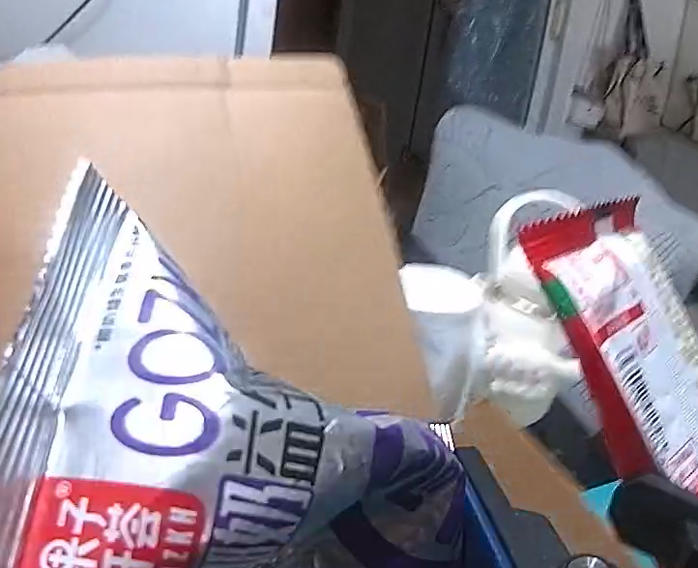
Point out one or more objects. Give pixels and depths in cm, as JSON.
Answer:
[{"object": "silver foil snack bag", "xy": [189, 429], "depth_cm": 6.2}, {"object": "open brown cardboard box", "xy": [198, 187], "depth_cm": 31.2}]

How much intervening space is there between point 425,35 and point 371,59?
22.20 inches

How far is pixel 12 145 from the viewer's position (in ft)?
0.902

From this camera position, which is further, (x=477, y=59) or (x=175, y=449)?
(x=477, y=59)

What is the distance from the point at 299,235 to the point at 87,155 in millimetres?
125

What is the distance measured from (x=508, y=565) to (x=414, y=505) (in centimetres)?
1.9

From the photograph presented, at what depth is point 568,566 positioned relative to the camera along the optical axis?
76 mm

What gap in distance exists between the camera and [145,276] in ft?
0.248

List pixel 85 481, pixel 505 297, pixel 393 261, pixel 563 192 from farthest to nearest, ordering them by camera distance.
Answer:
pixel 563 192, pixel 505 297, pixel 393 261, pixel 85 481

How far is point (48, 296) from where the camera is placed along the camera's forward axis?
67 mm

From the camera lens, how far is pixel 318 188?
1.131ft

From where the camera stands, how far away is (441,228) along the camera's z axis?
822mm

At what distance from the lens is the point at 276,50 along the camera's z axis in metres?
3.570

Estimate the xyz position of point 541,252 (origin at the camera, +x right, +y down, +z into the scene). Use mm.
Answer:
(45, -7, 133)

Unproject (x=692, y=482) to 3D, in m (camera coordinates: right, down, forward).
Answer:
(0.091, 0.050, 0.130)

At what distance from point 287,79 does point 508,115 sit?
5.772 ft

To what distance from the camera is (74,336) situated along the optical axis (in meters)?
0.064

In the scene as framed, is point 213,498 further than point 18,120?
No
